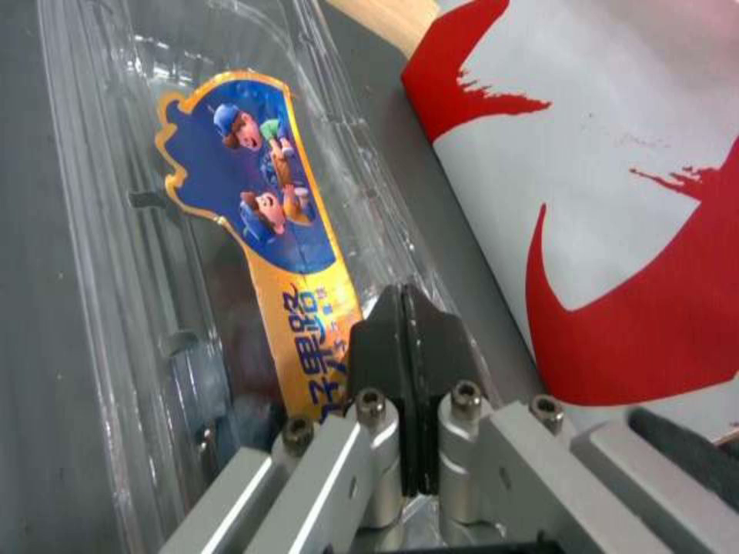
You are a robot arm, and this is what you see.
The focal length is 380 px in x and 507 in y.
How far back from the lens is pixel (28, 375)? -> 4 in.
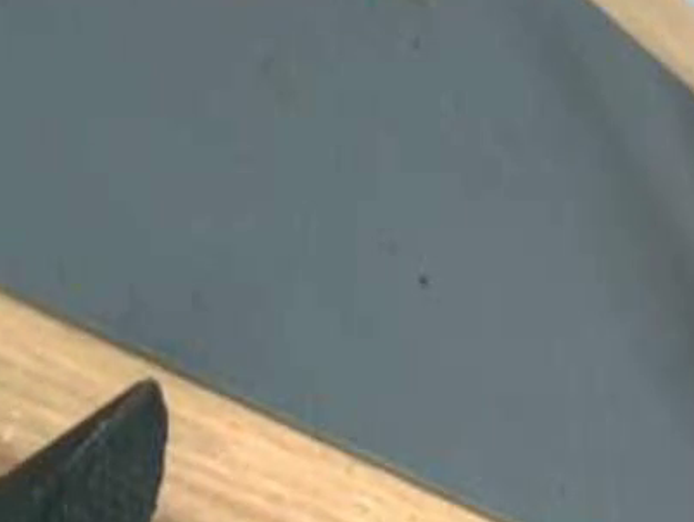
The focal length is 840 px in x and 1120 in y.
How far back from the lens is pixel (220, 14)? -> 11 in.
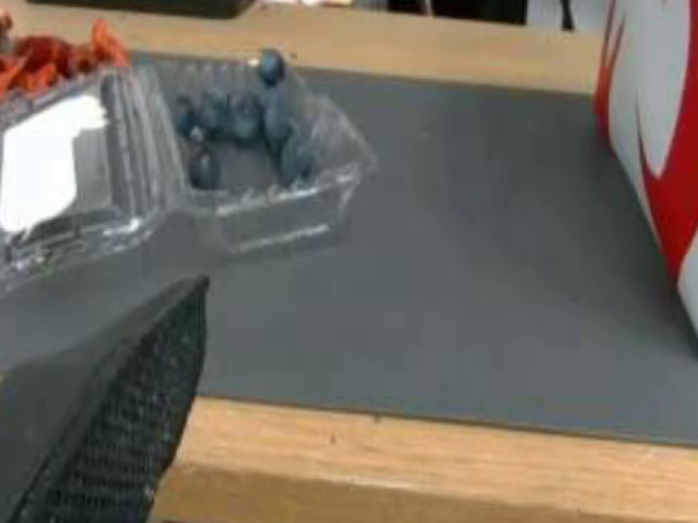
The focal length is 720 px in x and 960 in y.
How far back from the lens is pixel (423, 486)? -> 10 in.
